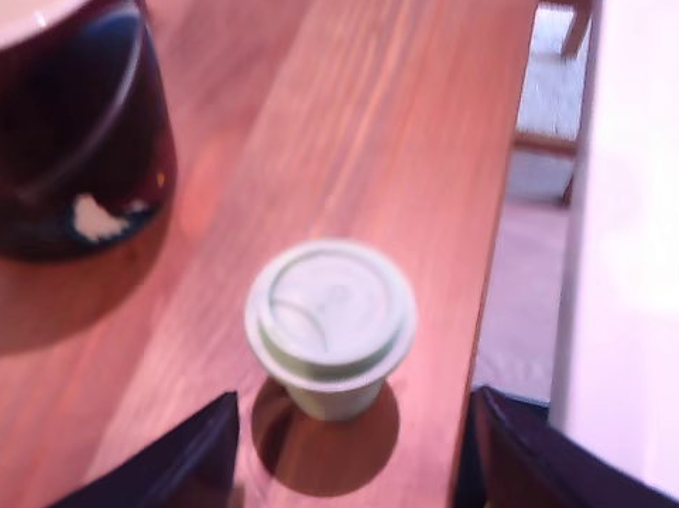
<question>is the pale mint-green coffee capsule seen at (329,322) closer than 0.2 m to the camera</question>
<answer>Yes</answer>
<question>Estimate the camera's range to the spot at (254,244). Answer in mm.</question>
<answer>Approximately 191 mm</answer>
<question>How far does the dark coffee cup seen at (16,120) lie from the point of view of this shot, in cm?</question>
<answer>Approximately 13.7 cm</answer>
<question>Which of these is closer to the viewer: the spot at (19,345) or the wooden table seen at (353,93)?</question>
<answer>The spot at (19,345)</answer>
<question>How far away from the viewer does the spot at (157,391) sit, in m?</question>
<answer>Approximately 0.165 m</answer>
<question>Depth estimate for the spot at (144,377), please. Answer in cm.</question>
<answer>Approximately 16.7 cm</answer>
